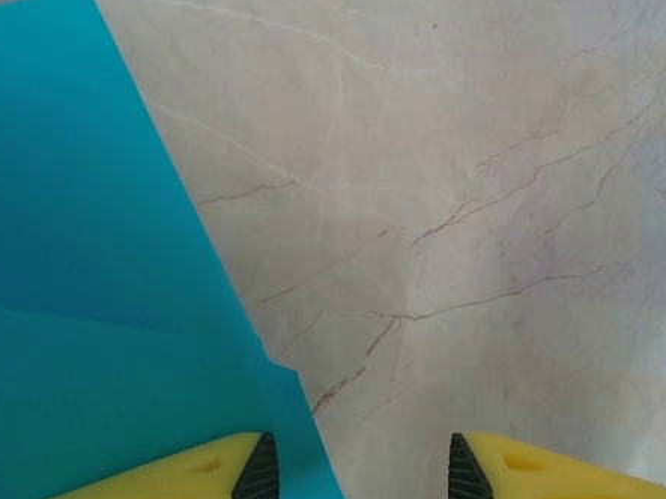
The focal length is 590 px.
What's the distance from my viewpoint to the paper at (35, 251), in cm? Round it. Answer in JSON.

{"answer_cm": 7}

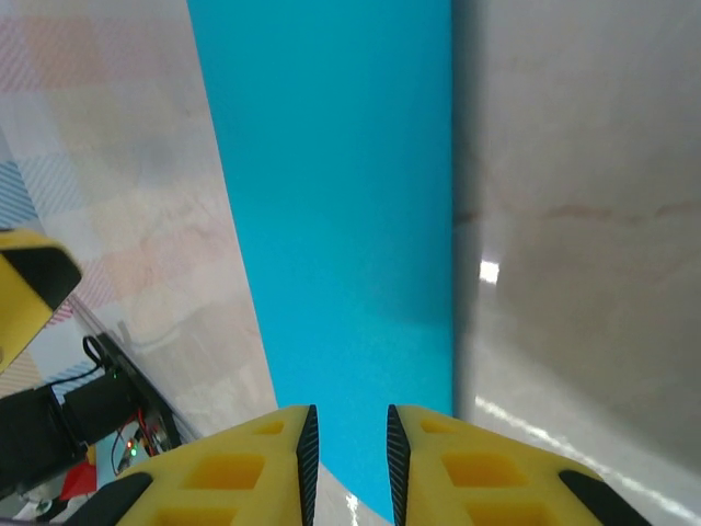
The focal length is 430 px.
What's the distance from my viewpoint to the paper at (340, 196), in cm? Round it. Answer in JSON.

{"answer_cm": 12}

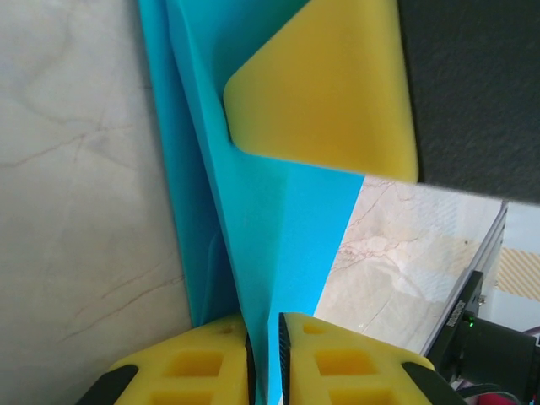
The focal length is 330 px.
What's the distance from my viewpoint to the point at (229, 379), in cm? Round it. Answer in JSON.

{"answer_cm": 6}

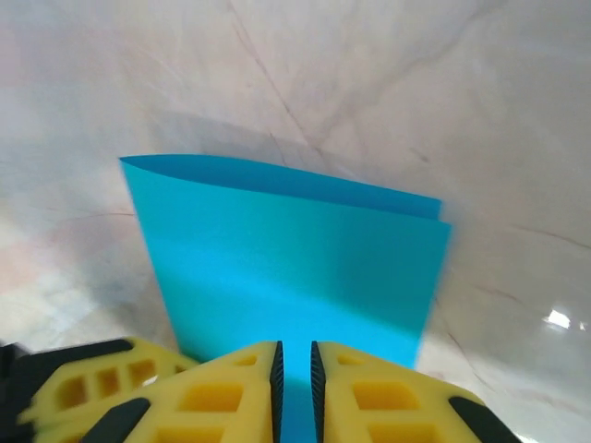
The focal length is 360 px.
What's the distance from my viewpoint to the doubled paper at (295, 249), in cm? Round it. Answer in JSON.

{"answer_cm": 11}

